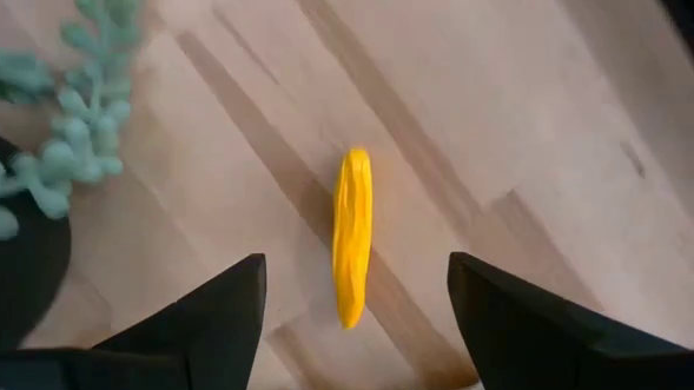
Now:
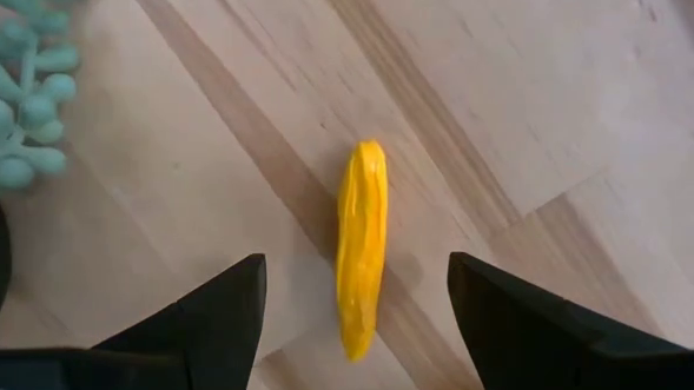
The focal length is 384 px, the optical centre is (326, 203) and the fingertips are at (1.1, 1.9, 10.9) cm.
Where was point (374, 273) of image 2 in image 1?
[362, 255]
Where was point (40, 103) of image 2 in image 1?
[107, 121]
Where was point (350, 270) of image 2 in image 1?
[343, 253]
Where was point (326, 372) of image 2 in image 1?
[326, 342]
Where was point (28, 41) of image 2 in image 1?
[97, 76]
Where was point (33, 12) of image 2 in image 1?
[102, 54]
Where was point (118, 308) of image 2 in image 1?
[151, 290]
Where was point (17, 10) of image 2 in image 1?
[92, 53]
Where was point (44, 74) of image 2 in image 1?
[107, 100]
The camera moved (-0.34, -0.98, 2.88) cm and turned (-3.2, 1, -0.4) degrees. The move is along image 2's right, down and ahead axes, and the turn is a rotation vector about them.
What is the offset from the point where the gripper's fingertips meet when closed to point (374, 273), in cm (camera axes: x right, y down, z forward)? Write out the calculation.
Same point in image 1: (362, 255)
Lens distortion: small
With the camera's turn undone = (362, 255) rotated by (3.2, -1, 0.4) degrees = (355, 233)
Disparity in y = 233 - 273 = -40 px
Pixels from centre = 233 - 203 = 30 px
Depth = (focal length * move down - pixels from centre * move ahead) / disparity = (384 * (-0.98) - 30 * 2.88) / (-40) = (-376.32 - 86.4) / (-40) = -462.72 / (-40) = 11.6 cm
Right of the camera = (x - centre x) * depth / focal length = (374 - 326) * 11.6 / 384 = 1.4 cm
Down from the camera = (y - centre y) * depth / focal length = (273 - 203) * 11.6 / 384 = 2.1 cm
Offset = (right, down, depth) - fingertips = (1.4, 2.1, 11.6) - (1.1, 1.9, 10.9) = (0.3, 0.2, 0.7) cm
Between the fingers? maybe
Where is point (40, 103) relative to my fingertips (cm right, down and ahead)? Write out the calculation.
Same point in image 1: (107, 121)
Lens distortion: small
With the camera's turn undone = (107, 121) rotated by (3.2, -1, 0.4) degrees = (96, 96)
Disparity in x = 96 - 40 = 56 px
Pixels from centre = 96 - 326 = -230 px
Depth = (focal length * move right - pixels from centre * move ahead) / disparity = (384 * (-0.34) - (-230) * 2.88) / 56 = (-130.56 - (-662.4)) / 56 = 531.84 / 56 = 9.5 cm
Right of the camera = (x - centre x) * depth / focal length = (40 - 326) * 9.5 / 384 = -7.1 cm
Down from the camera = (y - centre y) * depth / focal length = (103 - 203) * 9.5 / 384 = -2.5 cm
Offset = (right, down, depth) - fingertips = (-7.1, -2.5, 9.5) - (1.1, 1.9, 10.9) = (-8.2, -4.4, -1.4) cm
Between the fingers? no
